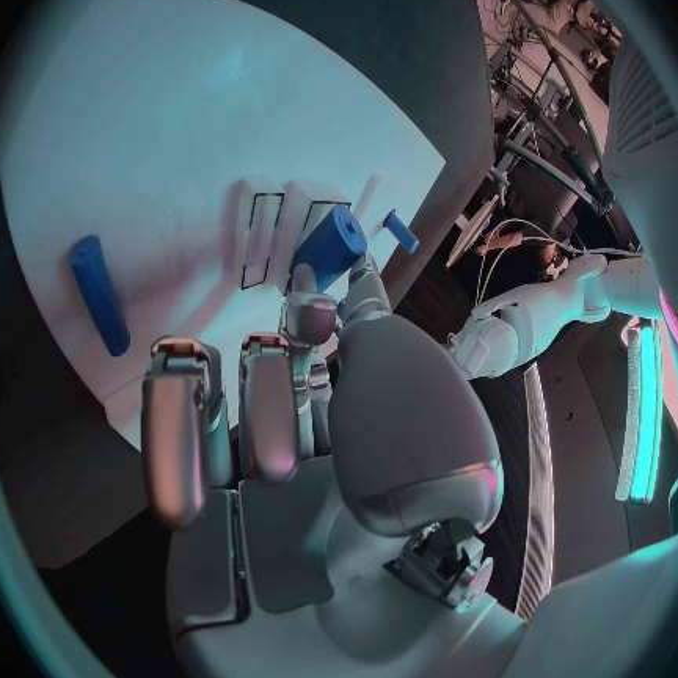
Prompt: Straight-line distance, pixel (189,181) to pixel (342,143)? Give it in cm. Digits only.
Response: 9.4

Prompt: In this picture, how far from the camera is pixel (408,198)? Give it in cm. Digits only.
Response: 23.2

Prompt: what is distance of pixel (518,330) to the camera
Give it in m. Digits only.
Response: 0.285

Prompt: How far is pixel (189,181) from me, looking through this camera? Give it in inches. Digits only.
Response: 2.7

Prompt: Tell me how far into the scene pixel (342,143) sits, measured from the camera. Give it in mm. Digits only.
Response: 113

